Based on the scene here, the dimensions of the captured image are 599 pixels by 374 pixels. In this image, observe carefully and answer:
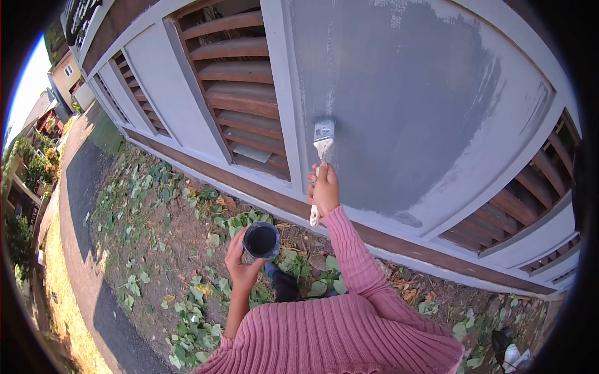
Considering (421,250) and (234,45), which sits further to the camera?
(421,250)

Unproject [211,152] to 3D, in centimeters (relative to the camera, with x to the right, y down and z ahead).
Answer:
(-44.0, -18.9, 93.8)

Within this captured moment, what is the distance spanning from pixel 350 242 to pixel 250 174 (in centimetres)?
71.6

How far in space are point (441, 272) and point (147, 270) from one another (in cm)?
240.3

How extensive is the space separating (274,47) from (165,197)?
1.788 metres

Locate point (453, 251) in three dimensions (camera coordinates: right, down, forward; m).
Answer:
(0.809, 0.322, 0.687)

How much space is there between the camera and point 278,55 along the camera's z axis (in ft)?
1.101

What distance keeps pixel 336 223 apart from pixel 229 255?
20.8 cm

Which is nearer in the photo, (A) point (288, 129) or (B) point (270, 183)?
(A) point (288, 129)

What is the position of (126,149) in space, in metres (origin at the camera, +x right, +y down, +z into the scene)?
(-2.659, -0.614, 2.122)

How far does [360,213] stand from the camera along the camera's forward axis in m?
0.762

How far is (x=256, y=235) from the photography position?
410 mm

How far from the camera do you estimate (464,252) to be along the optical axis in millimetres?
663

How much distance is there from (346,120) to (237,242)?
36.3cm

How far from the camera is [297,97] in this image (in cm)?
43.2

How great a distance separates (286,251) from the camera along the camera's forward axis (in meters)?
1.296

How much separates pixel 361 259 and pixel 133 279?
6.651 feet

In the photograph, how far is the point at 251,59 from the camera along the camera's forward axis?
548mm

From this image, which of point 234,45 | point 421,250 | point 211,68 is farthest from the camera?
point 421,250

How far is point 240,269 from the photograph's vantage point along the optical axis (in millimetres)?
326

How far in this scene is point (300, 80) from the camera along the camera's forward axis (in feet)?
1.265

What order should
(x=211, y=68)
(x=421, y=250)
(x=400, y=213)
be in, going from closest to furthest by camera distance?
(x=211, y=68)
(x=400, y=213)
(x=421, y=250)

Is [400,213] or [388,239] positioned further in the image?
[388,239]
